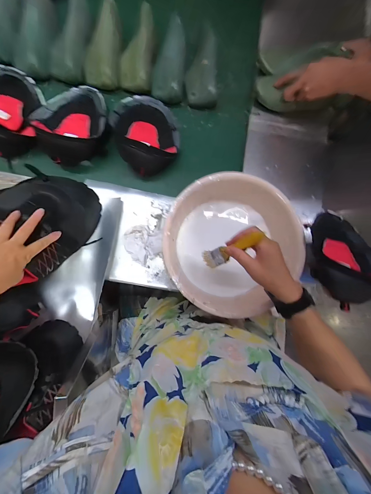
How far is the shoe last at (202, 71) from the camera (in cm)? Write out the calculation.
Opposite edges: (205, 22), (206, 109)
Real span ~ 26.2 cm
Apparent span = sqrt((206 - 205)**2 + (109 - 22)**2) = 87 px
Focal length ~ 210 px
Distance from the camera = focal length * real span / apparent span = 210 * 26.2 / 87 = 63.2 cm
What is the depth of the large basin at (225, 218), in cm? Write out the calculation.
Opposite edges: (233, 171), (233, 318)
Real span ~ 35.2 cm
Apparent span = 318 - 171 = 147 px
Distance from the camera = focal length * real span / apparent span = 210 * 35.2 / 147 = 50.3 cm
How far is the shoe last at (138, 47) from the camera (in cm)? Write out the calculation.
Opposite edges: (143, 1), (132, 92)
Real span ~ 26.7 cm
Apparent span = sqrt((143 - 132)**2 + (92 - 1)**2) = 92 px
Distance from the camera = focal length * real span / apparent span = 210 * 26.7 / 92 = 60.9 cm
